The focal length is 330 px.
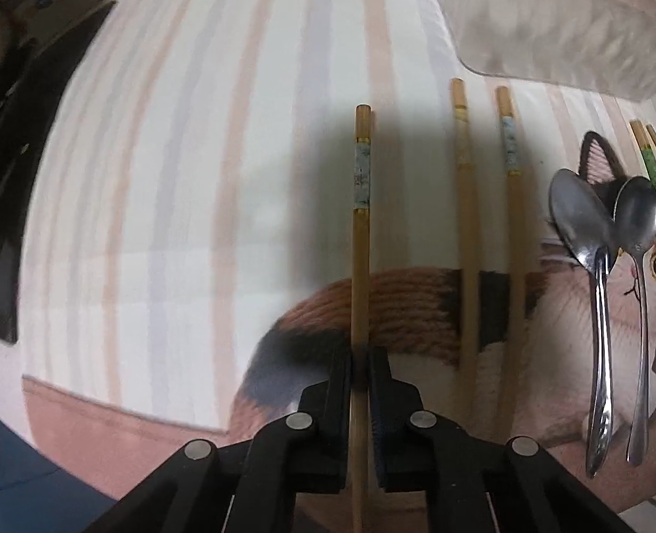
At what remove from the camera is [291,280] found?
0.497 ft

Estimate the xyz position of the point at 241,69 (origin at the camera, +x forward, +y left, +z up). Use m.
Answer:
(0.178, 0.058, 0.126)

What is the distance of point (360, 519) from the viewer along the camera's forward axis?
0.119m

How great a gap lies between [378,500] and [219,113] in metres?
0.225

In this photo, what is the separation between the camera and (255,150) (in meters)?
0.165

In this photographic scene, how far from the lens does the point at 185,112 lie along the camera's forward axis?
18.0 centimetres

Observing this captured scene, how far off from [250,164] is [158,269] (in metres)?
0.077

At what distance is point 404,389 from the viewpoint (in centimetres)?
9.3

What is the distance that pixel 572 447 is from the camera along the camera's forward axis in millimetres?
110

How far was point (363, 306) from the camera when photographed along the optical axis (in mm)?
127

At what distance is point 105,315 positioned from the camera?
6.70 inches

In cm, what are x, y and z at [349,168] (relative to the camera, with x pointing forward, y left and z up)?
(15.5, -1.0, 4.8)

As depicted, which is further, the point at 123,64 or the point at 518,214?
the point at 123,64

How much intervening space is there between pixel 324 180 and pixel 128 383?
0.163m

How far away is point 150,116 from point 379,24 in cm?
16.6

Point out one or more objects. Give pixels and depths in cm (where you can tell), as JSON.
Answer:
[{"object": "pale patterned band", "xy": [362, 175]}, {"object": "cat-print tablecloth", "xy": [166, 149], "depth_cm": 17.8}, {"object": "clear plastic organizer tray", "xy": [568, 5]}]

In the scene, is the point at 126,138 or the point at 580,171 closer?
the point at 580,171

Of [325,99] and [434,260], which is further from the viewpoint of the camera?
[325,99]
